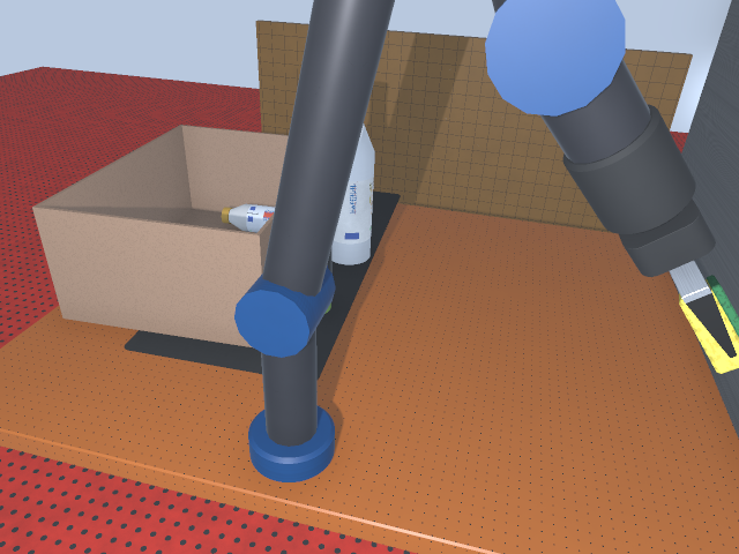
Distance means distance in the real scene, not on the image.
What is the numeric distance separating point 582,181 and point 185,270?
1.712 ft

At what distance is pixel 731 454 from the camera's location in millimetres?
636

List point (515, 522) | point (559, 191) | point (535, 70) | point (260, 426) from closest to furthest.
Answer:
point (535, 70), point (515, 522), point (260, 426), point (559, 191)

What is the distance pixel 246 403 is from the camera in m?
0.673

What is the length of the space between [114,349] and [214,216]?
421mm

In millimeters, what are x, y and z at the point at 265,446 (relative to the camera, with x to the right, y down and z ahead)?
(-105, 170, 572)

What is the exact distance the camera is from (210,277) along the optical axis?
2.363 feet

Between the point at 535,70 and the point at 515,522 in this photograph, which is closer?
the point at 535,70

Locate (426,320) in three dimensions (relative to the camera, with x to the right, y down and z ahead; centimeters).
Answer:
(8.4, 6.4, 83.9)

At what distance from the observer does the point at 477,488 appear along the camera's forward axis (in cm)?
58.0

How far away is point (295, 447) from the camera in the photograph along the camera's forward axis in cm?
57.2

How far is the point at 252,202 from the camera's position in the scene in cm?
110.6

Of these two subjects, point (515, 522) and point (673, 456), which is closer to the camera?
point (515, 522)

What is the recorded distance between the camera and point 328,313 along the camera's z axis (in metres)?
0.843

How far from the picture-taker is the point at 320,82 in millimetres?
386

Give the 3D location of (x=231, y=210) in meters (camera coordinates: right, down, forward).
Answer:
(-0.253, -0.122, 1.046)

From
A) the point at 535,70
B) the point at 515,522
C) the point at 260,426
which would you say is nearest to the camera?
the point at 535,70

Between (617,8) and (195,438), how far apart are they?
1.829ft

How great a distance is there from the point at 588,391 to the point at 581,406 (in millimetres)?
33

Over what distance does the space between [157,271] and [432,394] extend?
382 mm

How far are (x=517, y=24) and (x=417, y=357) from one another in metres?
0.529

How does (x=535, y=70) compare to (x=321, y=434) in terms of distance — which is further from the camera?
(x=321, y=434)

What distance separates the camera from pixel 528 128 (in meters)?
1.285
